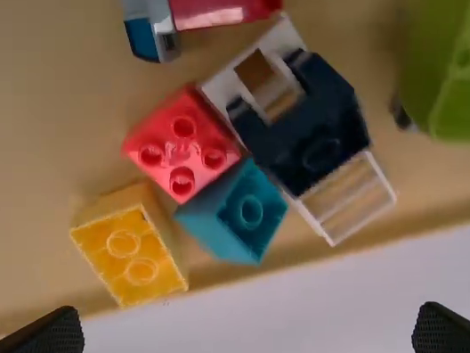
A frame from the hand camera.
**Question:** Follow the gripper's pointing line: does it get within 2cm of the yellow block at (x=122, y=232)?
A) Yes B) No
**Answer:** B

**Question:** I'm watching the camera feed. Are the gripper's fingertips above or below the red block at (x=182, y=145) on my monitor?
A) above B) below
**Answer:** B

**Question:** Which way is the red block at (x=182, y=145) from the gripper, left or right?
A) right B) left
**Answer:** B

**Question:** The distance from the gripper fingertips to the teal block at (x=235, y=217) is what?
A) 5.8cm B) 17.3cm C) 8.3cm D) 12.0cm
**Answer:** A

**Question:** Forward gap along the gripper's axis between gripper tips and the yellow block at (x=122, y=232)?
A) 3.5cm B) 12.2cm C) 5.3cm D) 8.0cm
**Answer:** C

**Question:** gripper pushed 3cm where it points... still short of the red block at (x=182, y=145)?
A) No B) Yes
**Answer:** B

